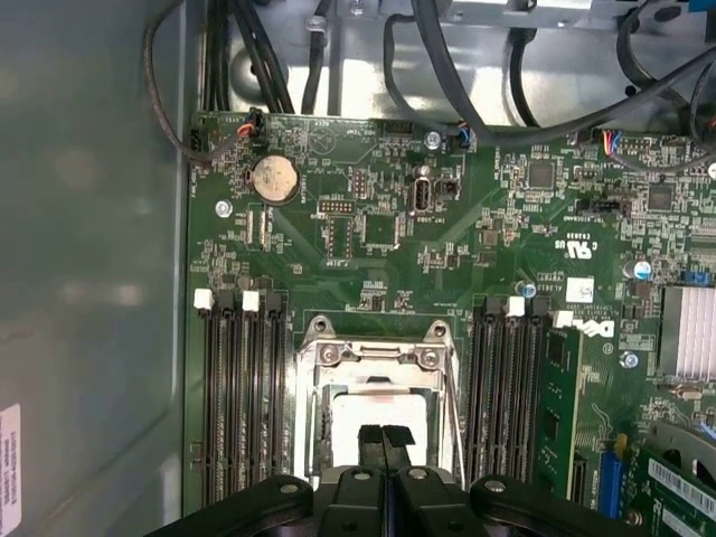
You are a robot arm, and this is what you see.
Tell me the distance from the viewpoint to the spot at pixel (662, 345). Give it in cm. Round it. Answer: Depth: 21 cm.
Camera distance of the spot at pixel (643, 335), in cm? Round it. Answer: Around 21 cm.
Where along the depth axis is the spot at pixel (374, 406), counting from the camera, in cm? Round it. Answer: Looks like 20 cm.
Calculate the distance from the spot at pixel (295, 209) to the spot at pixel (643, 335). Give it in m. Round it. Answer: That's roughly 0.18 m.
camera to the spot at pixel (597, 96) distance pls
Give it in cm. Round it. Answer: Its depth is about 22 cm.
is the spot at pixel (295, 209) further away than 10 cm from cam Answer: yes
